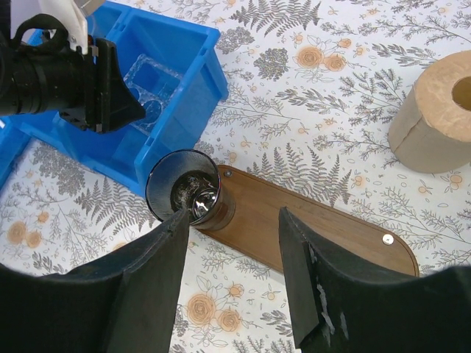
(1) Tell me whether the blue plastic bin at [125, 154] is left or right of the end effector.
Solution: Should be left.
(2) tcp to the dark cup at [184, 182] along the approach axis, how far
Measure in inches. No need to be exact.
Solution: Looks like 6 in.
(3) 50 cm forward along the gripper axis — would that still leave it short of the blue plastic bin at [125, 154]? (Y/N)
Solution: N
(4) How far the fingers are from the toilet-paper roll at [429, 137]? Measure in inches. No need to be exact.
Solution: Looks like 10 in.
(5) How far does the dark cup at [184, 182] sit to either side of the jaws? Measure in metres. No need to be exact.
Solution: 0.06 m left, more or less.
